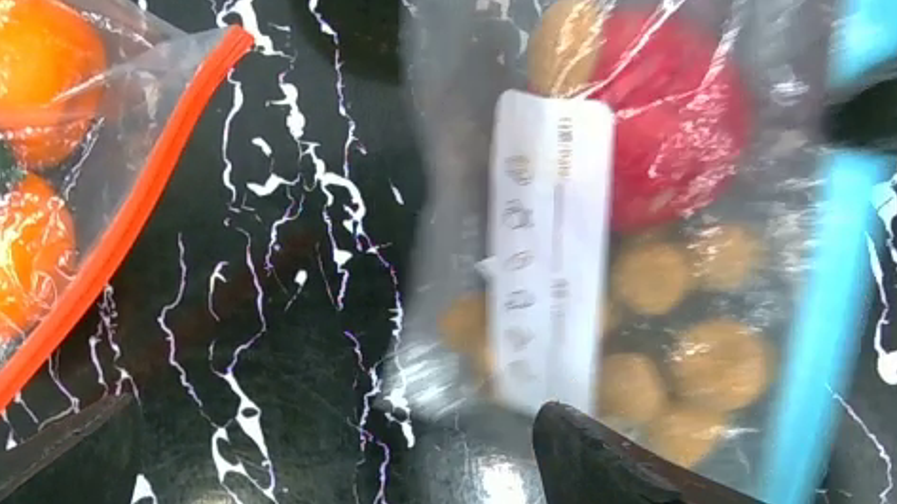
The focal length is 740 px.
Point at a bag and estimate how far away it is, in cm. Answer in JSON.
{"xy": [641, 256], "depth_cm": 21.0}
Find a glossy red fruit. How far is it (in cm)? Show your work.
Pixel: (676, 93)
Edge pixels: (658, 13), (688, 214)
Size in the image = √((688 − 658)² + (214 − 13)²) = 203 px
Real size ≈ 5.3 cm
Distance from the camera = focal length × real size ÷ size in the image = 740 × 5.3 ÷ 203 = 19.3 cm
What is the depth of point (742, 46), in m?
0.183
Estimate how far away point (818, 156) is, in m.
0.182
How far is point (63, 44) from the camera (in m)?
0.289
